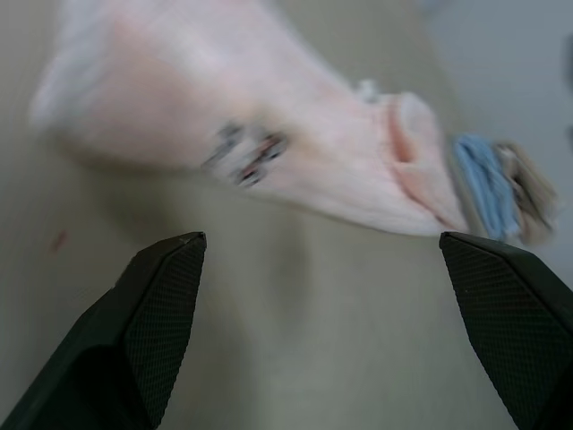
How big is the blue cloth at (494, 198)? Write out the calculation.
Actual span ≈ 15.8 cm
Edges: (469, 134), (509, 236)
Apparent span = √((509 - 469)² + (236 - 134)²) = 110 px
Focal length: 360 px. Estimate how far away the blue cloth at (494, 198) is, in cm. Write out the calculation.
Distance from the camera = focal length · actual span / apparent span = 360 · 15.8 / 110 = 51.7 cm
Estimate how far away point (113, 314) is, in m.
0.061
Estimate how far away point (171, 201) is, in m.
0.118
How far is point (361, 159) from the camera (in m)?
0.239
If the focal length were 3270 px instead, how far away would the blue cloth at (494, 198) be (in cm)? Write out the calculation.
Distance from the camera = focal length · actual span / apparent span = 3270 · 15.8 / 110 = 469.7 cm
